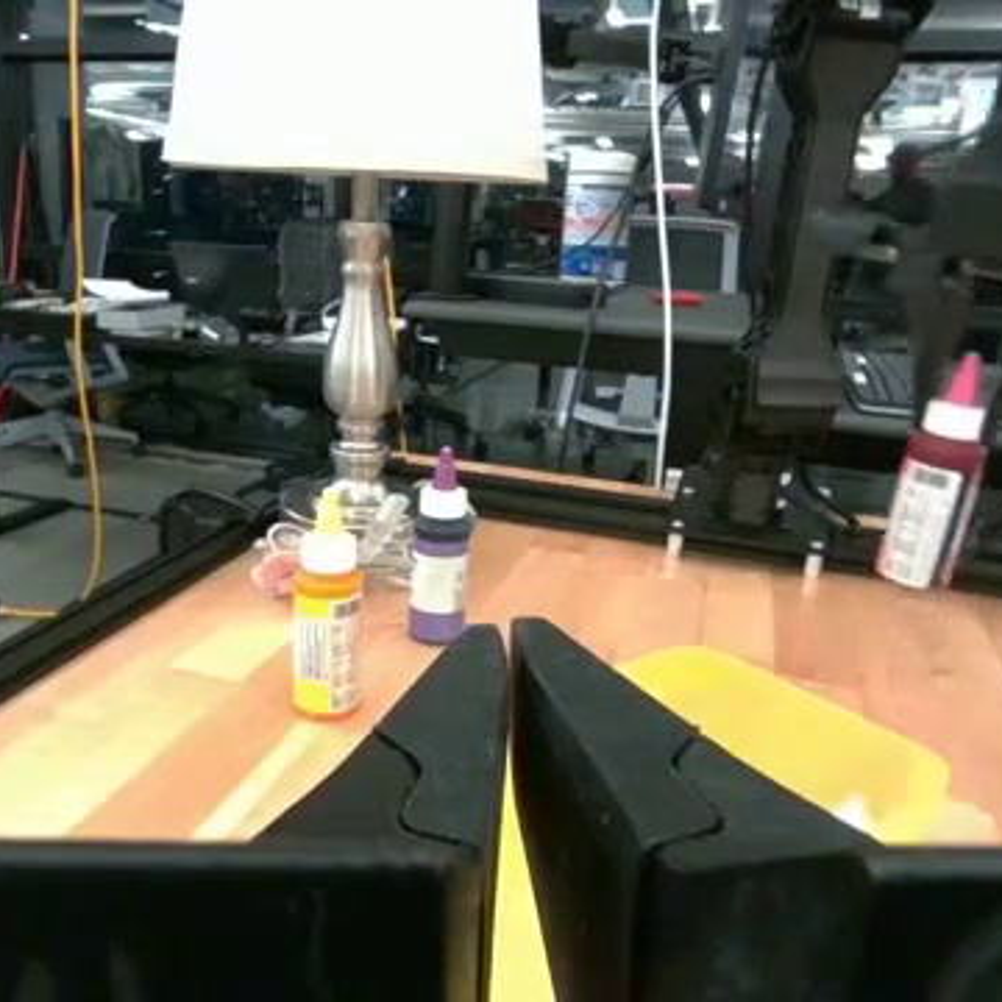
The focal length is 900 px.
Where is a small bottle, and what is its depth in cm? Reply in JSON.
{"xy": [947, 449], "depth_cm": 44.3}
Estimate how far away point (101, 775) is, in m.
0.411
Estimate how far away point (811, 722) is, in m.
0.375
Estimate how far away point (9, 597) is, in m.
2.129
